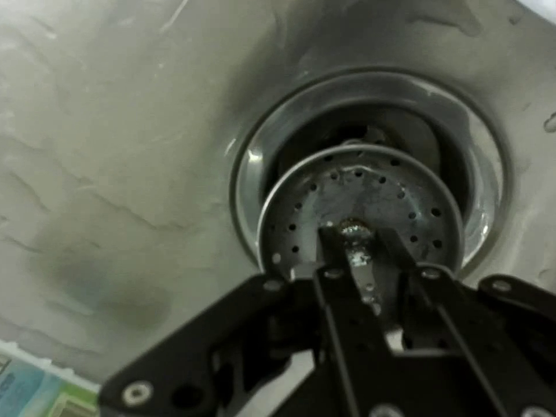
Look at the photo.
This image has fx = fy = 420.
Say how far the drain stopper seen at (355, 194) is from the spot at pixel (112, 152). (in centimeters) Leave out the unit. 9.9
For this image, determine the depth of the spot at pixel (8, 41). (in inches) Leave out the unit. 5.9
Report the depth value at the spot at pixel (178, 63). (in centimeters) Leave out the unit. 15.4
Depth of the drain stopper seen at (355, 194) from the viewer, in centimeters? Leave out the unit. 16.7
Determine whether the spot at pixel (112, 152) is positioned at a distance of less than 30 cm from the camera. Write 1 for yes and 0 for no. 1
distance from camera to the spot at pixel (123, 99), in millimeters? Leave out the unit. 161
